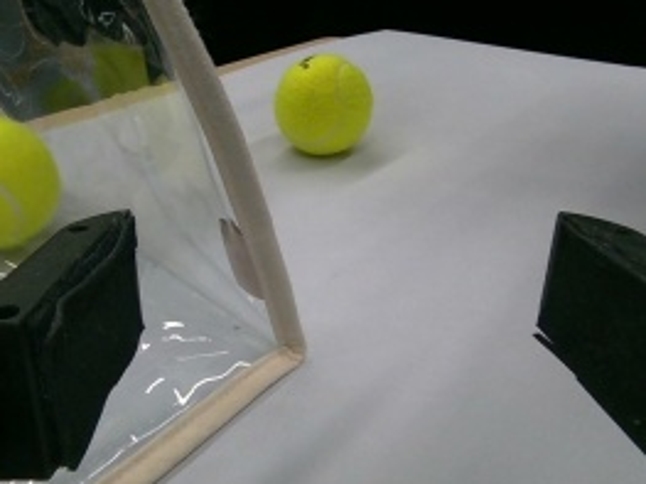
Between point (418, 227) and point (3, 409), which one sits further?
point (418, 227)

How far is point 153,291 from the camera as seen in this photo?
0.789 ft

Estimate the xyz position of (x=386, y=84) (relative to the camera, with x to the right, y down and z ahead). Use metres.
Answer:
(0.060, -0.150, 0.508)

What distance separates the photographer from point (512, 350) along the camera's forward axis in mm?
211

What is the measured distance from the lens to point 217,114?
14.4 centimetres

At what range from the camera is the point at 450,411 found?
186 mm

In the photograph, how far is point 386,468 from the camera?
0.548 feet

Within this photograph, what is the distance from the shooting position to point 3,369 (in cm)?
6.8

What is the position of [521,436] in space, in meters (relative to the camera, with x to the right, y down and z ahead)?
(0.065, 0.064, 0.177)

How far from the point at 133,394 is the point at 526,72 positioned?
497 mm

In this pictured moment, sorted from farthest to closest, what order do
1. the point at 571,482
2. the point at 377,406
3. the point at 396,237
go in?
the point at 396,237
the point at 377,406
the point at 571,482

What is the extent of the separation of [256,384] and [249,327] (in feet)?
0.112

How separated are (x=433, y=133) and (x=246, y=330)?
24.7 cm

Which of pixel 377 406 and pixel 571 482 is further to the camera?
pixel 377 406

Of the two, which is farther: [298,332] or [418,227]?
[418,227]

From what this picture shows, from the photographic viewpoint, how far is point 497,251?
269mm

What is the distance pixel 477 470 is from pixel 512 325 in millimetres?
74

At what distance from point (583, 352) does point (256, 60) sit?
21.91 inches

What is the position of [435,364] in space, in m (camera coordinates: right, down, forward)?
(0.043, 0.047, 0.204)

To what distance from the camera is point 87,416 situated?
8.0 cm

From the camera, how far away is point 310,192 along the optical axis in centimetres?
32.4

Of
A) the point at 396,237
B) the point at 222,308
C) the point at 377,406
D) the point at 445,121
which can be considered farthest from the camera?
the point at 445,121

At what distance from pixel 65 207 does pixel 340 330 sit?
0.191 m
